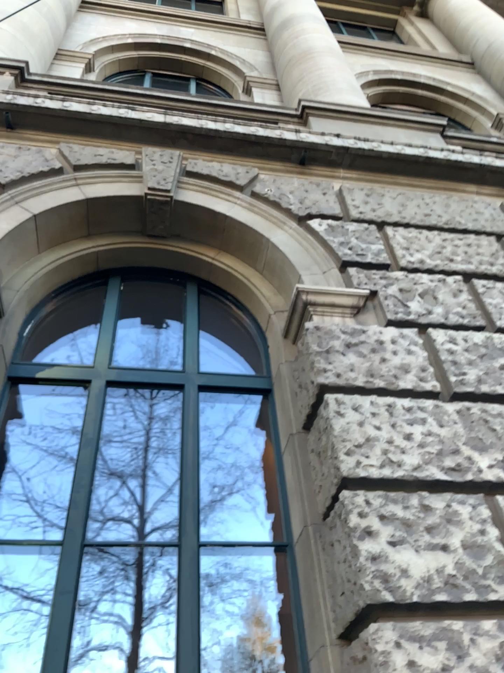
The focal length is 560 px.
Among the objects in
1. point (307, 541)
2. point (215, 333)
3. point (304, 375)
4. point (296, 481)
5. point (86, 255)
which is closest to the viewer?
point (307, 541)

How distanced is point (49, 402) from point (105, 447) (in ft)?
5.52

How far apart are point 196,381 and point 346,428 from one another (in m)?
1.15

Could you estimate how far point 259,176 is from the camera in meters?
4.10

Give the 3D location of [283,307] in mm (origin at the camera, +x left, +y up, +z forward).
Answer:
(-208, 142, 3596)

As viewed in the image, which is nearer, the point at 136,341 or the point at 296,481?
the point at 296,481

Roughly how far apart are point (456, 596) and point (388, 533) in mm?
312

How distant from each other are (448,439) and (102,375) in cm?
194

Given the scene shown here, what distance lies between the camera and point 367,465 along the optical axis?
2.42 metres

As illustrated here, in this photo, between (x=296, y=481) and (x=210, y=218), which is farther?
(x=210, y=218)

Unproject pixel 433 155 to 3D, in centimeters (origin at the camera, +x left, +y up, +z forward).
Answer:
(-145, 139, 449)

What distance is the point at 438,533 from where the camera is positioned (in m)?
2.22

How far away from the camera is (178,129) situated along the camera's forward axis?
13.7 ft

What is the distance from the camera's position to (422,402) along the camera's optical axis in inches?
107

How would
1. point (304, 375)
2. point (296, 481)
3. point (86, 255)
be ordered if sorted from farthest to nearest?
1. point (86, 255)
2. point (304, 375)
3. point (296, 481)

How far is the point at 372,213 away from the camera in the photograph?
3.97 meters

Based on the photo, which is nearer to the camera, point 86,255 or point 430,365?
point 430,365

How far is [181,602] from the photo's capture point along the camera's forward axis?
99.1 inches

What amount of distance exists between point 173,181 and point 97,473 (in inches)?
81.3

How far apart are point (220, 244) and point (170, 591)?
2243 mm

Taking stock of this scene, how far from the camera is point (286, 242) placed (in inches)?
142

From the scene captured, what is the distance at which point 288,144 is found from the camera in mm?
4324

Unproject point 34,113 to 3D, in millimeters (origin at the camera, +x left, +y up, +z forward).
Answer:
(1538, 1537, 4004)
